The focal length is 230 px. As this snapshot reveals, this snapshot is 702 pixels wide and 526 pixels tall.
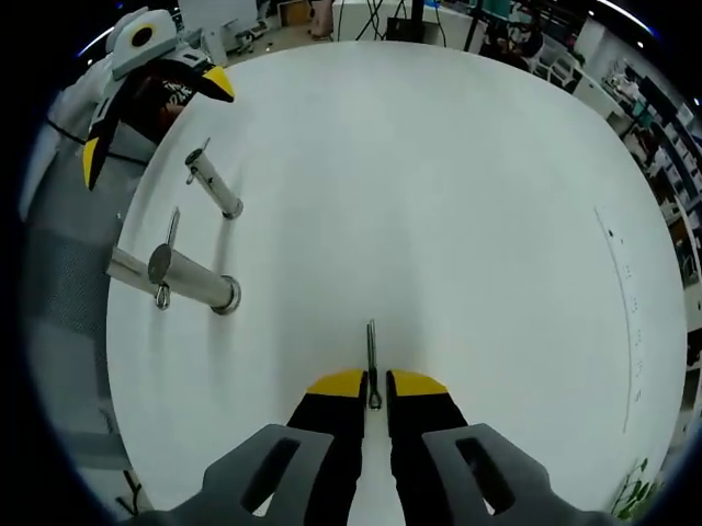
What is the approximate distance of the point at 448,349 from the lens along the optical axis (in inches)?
5.00

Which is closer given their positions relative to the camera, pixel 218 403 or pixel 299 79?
pixel 218 403

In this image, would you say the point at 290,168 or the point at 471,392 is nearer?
the point at 471,392

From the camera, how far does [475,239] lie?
151 millimetres

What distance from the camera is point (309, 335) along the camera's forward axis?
129 mm

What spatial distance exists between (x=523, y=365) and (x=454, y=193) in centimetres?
13.6

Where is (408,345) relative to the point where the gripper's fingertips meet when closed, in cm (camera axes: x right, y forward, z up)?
(2.1, 0.2, 1.7)

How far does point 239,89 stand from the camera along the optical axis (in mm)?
234

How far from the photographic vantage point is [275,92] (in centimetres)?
21.9

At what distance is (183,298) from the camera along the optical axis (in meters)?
0.133

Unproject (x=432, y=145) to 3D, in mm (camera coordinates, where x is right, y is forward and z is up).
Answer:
(60, 182, 110)

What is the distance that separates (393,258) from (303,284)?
0.058m

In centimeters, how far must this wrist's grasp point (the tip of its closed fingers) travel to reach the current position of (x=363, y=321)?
3.2

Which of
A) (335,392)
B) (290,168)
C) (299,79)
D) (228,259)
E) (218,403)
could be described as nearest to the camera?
(335,392)

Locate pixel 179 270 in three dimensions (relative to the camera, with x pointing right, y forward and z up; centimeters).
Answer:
(-8.4, 8.0, -0.1)

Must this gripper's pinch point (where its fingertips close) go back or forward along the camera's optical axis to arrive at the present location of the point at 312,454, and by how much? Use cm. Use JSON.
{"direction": "back", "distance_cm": 7.9}

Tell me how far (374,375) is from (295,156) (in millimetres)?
176

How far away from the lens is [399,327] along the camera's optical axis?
0.431ft

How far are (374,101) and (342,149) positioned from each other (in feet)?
0.298

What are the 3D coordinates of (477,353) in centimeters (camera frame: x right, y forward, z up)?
(6.9, 12.6, -5.2)

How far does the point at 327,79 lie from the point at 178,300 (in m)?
0.301

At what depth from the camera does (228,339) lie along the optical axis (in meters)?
0.126

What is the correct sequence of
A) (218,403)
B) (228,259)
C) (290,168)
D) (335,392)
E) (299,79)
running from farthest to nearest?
(299,79) > (290,168) > (228,259) > (218,403) > (335,392)

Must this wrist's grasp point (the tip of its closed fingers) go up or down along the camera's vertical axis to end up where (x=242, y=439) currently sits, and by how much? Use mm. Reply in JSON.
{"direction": "down", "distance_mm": 48}

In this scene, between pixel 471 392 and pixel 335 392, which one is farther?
pixel 471 392

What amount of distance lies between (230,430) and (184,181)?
0.225 meters

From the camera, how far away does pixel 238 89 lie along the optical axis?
0.768 feet
